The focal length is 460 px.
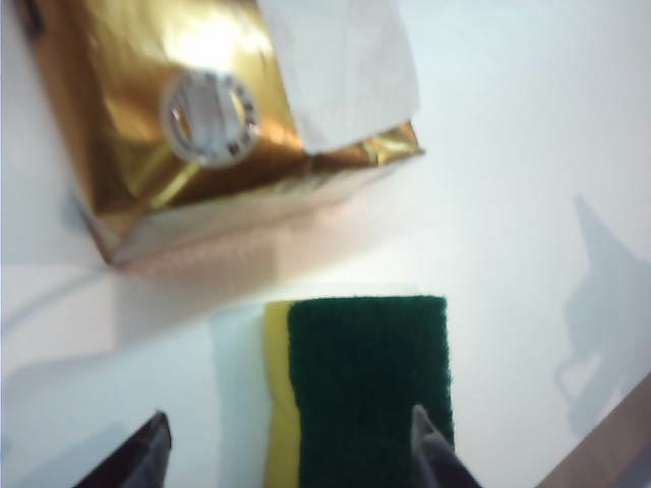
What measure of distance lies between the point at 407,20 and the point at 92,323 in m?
0.205

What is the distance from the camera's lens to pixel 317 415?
153 mm

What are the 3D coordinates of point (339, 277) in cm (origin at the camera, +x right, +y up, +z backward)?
(0.2, -1.4, -19.8)

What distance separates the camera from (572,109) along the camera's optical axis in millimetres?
310

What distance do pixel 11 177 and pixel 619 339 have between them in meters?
0.330

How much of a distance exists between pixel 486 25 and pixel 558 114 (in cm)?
7.6

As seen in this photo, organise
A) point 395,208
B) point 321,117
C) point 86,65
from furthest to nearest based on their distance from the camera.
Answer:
point 395,208
point 321,117
point 86,65

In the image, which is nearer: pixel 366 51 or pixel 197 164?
pixel 197 164

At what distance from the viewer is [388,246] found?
8.39 inches

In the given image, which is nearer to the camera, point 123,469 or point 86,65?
point 123,469

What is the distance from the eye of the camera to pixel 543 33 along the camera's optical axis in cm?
30.6

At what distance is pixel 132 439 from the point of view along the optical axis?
86 mm

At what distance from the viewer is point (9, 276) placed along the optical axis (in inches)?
5.48

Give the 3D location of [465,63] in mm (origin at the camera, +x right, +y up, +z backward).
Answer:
(74, 102, -260)

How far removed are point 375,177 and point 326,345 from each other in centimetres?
6.4

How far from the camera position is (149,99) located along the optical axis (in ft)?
0.353

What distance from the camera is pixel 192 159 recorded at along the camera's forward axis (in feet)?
0.361

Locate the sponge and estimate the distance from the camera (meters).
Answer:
(366, 386), 0.161 meters
